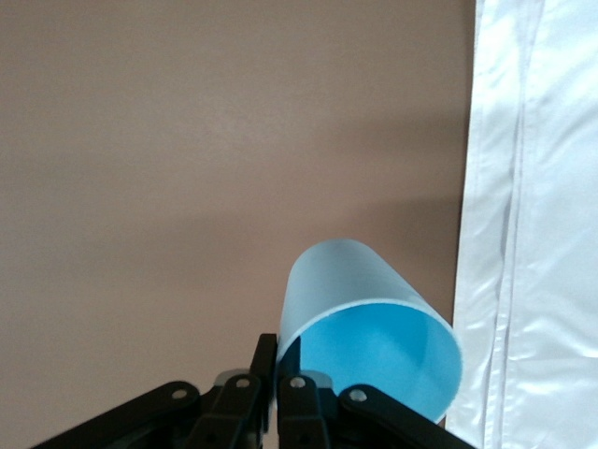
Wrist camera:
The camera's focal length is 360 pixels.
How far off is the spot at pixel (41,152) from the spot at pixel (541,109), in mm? 492 mm.
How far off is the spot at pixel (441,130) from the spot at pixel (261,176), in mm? 175 mm.
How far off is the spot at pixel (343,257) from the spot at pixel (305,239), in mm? 193 mm.
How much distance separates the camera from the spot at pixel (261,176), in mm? 361 mm.
